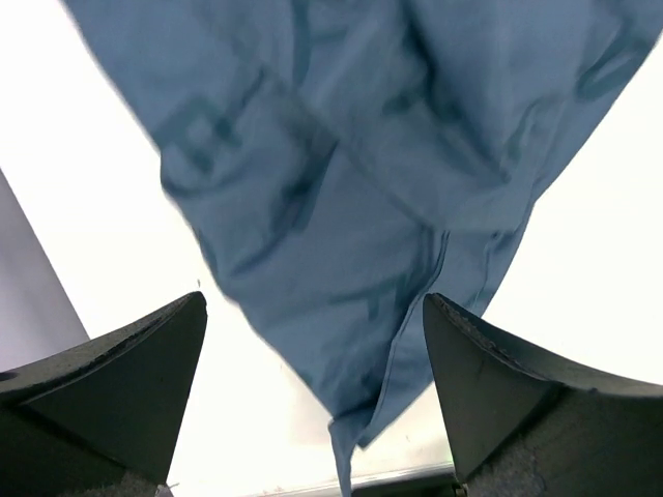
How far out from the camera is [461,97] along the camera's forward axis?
213 millimetres

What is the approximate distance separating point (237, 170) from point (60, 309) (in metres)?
0.198

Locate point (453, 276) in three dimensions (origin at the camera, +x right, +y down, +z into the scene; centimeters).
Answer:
(7.6, 1.6, 26.3)

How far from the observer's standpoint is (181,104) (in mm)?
230

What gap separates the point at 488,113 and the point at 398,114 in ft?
0.167

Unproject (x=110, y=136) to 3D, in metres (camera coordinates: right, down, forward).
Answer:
(-0.148, -0.076, 0.266)

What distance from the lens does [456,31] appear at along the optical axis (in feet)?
0.635

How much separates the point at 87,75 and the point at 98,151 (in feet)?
0.155

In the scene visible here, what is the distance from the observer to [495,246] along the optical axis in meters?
0.271

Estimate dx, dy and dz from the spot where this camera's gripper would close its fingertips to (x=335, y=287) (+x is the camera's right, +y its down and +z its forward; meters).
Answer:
(0.005, 0.005, 0.105)

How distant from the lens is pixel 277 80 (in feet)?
0.773

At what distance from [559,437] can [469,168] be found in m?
0.191

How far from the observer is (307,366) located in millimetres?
284

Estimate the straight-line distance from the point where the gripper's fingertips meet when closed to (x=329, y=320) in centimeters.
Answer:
12.3

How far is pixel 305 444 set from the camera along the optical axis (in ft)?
1.146

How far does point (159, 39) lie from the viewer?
227 mm

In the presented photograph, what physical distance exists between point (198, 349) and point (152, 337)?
0.039 meters

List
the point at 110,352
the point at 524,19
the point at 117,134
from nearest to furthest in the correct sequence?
the point at 110,352, the point at 524,19, the point at 117,134

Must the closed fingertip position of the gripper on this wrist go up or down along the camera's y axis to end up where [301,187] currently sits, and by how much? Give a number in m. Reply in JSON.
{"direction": "up", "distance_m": 0.055}

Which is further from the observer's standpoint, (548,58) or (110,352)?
(548,58)

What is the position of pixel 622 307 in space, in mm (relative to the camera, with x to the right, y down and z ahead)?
(209, 40, 298)

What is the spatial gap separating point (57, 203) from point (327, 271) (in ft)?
0.654

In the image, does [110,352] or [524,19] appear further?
[524,19]

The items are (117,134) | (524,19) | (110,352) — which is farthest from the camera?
(117,134)

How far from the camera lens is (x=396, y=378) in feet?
0.937

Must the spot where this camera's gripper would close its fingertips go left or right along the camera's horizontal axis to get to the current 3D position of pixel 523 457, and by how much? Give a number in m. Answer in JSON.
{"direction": "right", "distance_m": 0.039}

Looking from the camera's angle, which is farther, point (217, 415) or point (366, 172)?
point (217, 415)
